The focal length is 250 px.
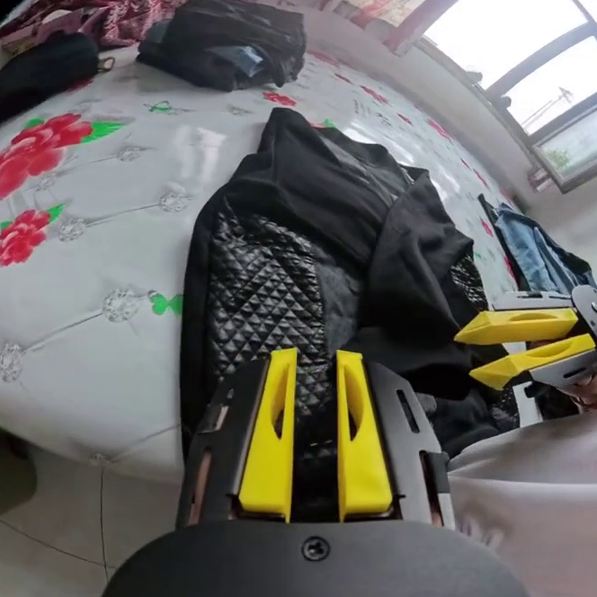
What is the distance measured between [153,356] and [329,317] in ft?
0.56

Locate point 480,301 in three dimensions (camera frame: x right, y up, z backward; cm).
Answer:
(35.1, 1.0, -41.7)

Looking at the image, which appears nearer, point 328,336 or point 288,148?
point 328,336

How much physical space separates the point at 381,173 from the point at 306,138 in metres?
0.18

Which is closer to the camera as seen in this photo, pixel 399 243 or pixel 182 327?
pixel 182 327

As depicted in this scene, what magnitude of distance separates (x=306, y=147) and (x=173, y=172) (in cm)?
20.1

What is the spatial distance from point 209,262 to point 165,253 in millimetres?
52

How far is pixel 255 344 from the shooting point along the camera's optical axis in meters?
0.21

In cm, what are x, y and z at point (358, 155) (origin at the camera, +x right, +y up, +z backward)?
(11.3, 29.4, -47.4)

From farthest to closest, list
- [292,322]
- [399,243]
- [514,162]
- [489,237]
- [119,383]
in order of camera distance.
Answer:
[514,162] > [489,237] > [399,243] > [292,322] > [119,383]

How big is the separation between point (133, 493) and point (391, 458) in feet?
0.67

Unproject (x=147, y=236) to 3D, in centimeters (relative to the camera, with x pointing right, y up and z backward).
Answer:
(-15.4, 7.0, -23.8)

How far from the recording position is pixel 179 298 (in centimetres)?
22.0

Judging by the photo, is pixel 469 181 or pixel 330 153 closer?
pixel 330 153

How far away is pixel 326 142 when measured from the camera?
1.414 feet

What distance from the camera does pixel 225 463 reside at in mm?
62

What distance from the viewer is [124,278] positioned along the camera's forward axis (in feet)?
0.69

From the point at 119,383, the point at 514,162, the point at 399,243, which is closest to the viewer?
the point at 119,383

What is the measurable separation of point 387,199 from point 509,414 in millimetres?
442

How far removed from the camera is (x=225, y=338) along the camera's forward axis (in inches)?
7.90

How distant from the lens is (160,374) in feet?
0.60

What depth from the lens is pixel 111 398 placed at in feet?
0.52

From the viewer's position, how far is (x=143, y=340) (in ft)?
0.62
